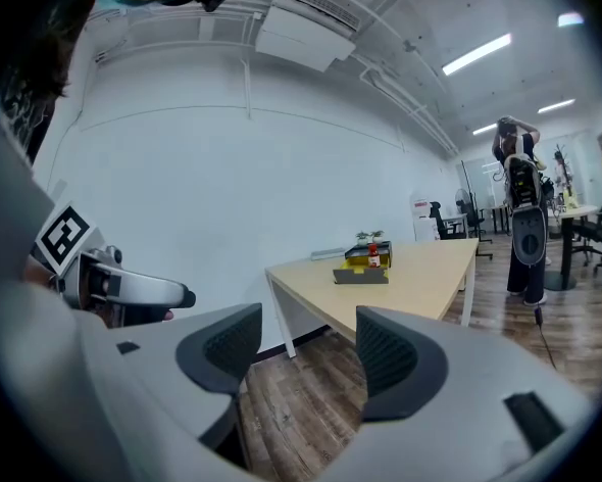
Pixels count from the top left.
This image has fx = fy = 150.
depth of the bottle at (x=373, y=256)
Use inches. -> That's 23.9 in.
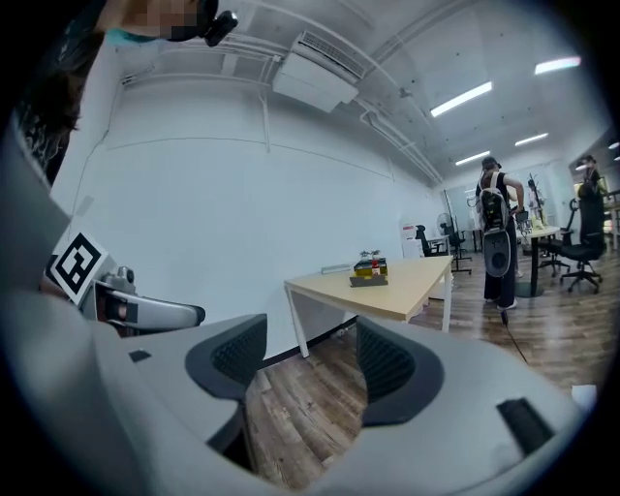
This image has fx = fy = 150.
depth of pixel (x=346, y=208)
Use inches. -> That's 72.2 in.
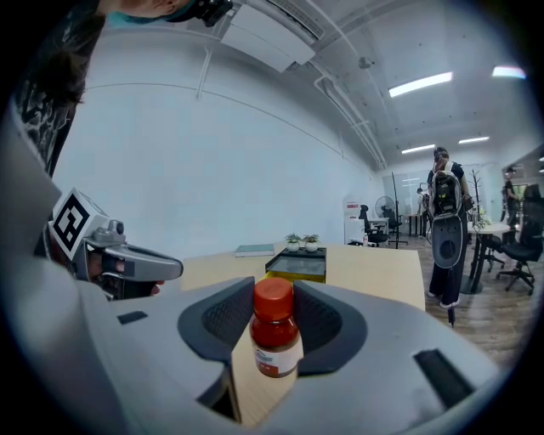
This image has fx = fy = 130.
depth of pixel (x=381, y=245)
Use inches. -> That's 94.4 in.
